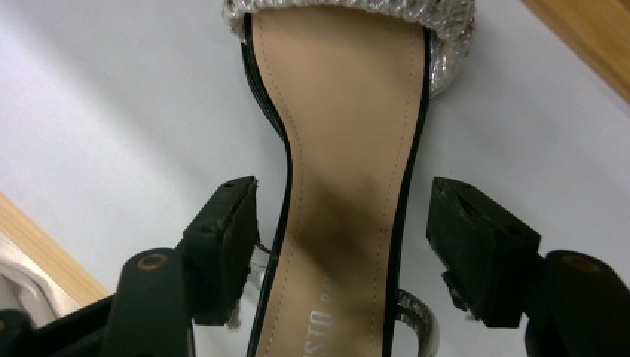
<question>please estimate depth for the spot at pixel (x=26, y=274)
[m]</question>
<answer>0.177 m.</answer>
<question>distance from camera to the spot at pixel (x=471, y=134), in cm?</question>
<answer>15.5 cm.</answer>
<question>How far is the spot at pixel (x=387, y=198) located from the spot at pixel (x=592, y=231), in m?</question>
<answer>0.111 m.</answer>
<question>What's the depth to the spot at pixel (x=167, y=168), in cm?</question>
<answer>16.7 cm.</answer>
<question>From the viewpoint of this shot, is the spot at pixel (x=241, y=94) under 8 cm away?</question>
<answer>No.</answer>
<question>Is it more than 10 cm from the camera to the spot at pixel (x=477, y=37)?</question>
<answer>Yes.</answer>
